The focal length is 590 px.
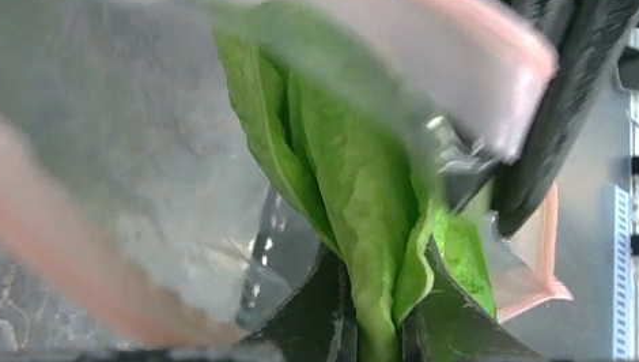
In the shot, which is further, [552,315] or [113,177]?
[552,315]

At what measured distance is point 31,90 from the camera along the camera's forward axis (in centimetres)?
36.1

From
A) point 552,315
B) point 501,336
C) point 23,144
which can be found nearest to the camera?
point 501,336

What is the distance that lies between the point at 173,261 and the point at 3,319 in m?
0.09

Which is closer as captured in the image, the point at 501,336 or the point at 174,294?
the point at 501,336

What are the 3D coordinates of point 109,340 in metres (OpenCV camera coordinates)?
(-0.116, 0.089, 0.349)

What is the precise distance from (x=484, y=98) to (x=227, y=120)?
13.64 inches

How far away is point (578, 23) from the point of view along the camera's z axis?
0.08m

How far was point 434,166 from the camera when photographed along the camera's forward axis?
0.09m

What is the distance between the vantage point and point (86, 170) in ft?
1.20

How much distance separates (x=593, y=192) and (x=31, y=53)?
60.1cm

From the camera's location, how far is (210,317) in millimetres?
385

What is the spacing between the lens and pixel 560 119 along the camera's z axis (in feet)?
0.26

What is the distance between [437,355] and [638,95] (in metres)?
0.87

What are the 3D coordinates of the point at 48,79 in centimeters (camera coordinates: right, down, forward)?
(-15.8, -6.0, 36.4)

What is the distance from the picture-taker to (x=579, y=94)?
0.08m

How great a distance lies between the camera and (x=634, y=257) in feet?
2.33

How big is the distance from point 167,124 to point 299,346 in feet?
1.09

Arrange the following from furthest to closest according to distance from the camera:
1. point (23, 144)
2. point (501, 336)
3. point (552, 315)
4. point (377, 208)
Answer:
1. point (552, 315)
2. point (23, 144)
3. point (377, 208)
4. point (501, 336)

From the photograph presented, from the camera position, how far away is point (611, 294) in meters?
0.67

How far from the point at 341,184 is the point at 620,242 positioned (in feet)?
2.31

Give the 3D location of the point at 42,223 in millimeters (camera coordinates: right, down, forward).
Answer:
(-155, 24, 353)

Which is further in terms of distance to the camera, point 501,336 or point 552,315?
point 552,315
